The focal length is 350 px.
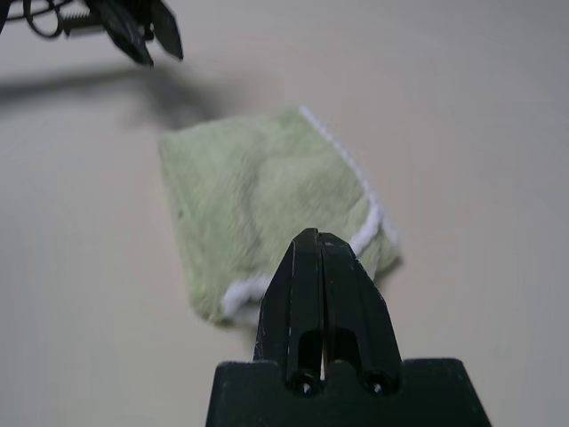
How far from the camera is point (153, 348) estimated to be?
7.60 inches

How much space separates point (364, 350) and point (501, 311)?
19.6 centimetres

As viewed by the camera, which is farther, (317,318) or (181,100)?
(181,100)

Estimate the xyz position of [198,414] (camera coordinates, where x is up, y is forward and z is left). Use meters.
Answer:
(-0.099, 0.173, 0.040)

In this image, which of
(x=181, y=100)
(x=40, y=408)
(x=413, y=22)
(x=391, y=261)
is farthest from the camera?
(x=413, y=22)

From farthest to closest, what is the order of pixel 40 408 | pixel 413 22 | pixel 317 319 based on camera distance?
1. pixel 413 22
2. pixel 40 408
3. pixel 317 319

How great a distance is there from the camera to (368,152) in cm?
32.2

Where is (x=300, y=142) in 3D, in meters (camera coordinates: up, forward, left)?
(0.052, 0.251, -0.015)

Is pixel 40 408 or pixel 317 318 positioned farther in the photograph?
pixel 40 408

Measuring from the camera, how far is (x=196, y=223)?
211mm

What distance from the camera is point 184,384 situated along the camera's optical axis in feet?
0.597

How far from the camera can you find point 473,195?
0.296 metres

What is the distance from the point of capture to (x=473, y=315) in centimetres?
22.0

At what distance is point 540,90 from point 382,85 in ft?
0.699

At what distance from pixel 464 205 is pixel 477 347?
0.405ft

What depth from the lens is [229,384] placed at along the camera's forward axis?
62mm

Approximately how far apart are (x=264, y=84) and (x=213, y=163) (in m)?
0.200

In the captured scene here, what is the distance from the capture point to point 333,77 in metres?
0.416

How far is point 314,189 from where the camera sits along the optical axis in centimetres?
21.7

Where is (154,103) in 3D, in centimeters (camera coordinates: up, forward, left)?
(11.3, 35.3, 12.6)

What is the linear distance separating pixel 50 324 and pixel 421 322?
21.8 cm

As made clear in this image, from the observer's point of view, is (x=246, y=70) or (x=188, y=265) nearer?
(x=188, y=265)
